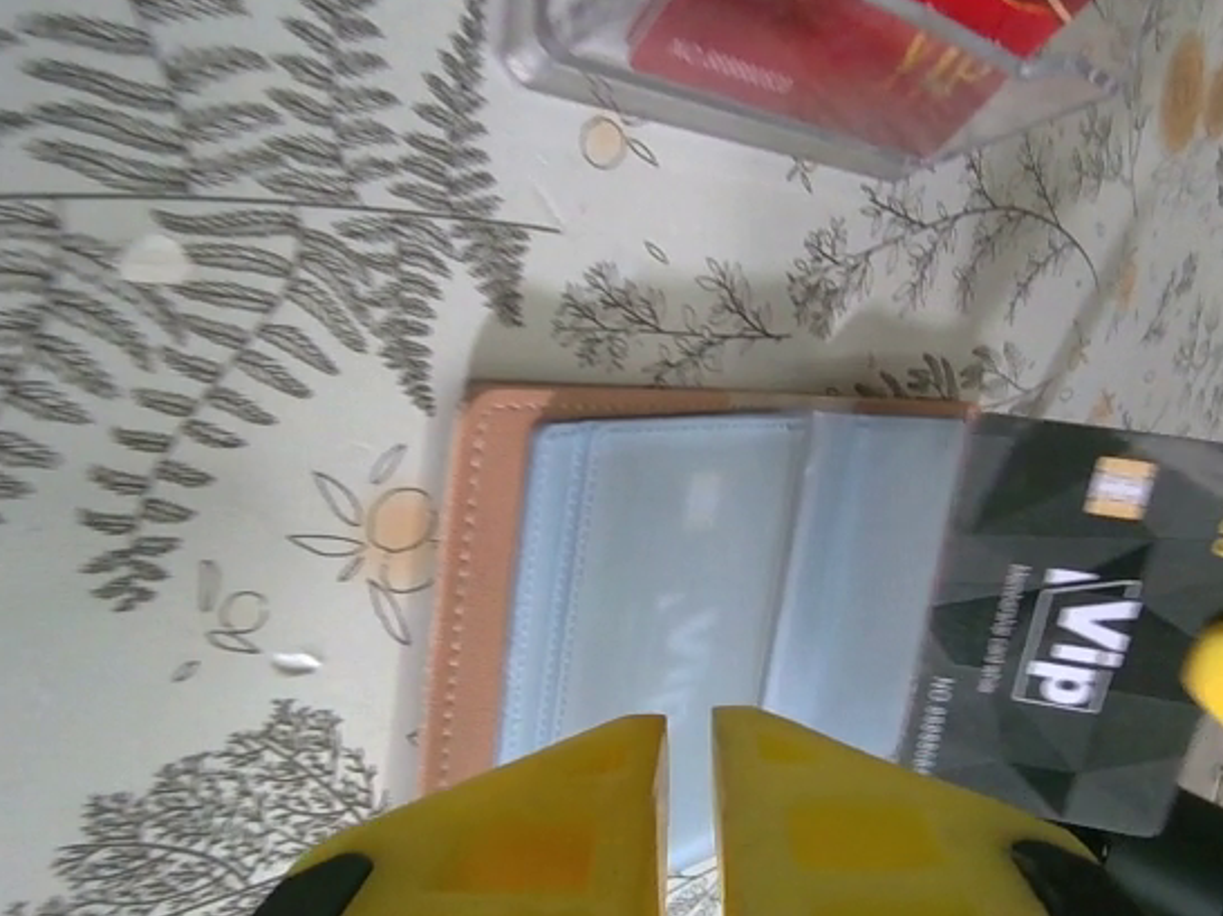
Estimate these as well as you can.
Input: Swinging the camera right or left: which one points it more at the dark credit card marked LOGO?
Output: Right
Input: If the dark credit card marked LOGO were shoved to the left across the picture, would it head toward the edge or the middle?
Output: The middle
